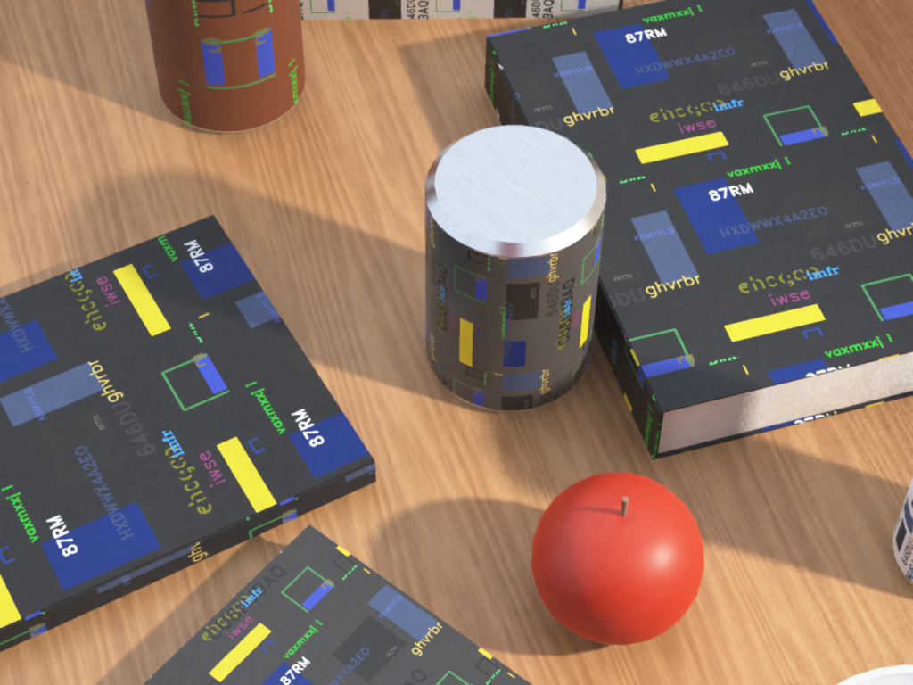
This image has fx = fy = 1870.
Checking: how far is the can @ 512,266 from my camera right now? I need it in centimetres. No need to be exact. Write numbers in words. seventy-four centimetres
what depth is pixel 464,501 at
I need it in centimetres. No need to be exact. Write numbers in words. seventy-nine centimetres
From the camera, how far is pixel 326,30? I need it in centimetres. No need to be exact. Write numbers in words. ninety-eight centimetres
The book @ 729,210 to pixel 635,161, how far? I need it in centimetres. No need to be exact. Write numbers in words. five centimetres
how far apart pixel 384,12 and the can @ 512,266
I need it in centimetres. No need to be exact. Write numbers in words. twenty-eight centimetres
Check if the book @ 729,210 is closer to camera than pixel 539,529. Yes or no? no
